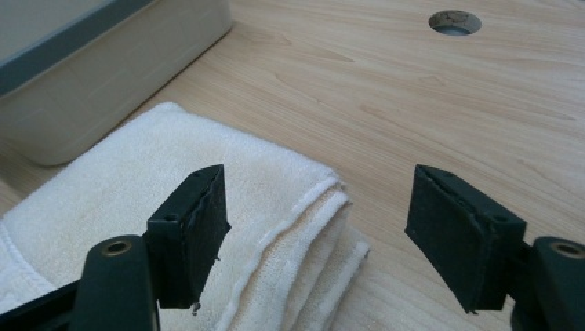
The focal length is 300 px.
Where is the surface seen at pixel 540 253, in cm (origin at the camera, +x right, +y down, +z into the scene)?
(5.0, 1.8, 6.0)

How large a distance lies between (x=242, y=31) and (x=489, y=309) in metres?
0.342

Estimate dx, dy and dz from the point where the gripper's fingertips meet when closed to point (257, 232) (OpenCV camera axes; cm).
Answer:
(-2.4, 2.3, 1.9)

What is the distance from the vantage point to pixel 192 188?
0.271ft

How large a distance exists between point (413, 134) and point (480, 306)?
6.68 inches

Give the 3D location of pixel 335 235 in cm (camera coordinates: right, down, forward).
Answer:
(2.0, 3.2, 13.8)

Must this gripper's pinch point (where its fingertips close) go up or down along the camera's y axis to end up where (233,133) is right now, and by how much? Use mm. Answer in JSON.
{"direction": "up", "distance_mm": 24}

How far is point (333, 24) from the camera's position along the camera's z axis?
0.326 meters

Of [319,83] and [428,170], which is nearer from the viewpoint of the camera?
[428,170]

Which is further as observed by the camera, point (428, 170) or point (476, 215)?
point (428, 170)

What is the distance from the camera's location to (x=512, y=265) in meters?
0.066

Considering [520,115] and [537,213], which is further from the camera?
[520,115]

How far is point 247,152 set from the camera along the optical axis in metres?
0.154

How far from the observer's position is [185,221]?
0.227ft

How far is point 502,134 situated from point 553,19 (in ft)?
0.566

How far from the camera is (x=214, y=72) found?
0.296 metres

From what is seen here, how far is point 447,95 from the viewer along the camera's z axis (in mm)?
243

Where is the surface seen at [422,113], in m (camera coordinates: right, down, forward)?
(0.103, -0.040, 0.234)

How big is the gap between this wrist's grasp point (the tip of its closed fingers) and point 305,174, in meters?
0.026

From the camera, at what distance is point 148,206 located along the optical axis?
0.497 ft

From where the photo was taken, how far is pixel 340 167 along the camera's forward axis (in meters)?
0.212

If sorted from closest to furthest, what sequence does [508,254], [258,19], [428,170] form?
[508,254] < [428,170] < [258,19]

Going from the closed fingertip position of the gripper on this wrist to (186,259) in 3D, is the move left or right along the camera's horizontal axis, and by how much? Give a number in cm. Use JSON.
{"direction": "left", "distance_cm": 3.3}

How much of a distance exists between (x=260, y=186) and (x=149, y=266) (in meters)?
0.084

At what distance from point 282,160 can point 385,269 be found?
0.087 metres

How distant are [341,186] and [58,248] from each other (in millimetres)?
139

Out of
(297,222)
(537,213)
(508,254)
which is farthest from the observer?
(537,213)
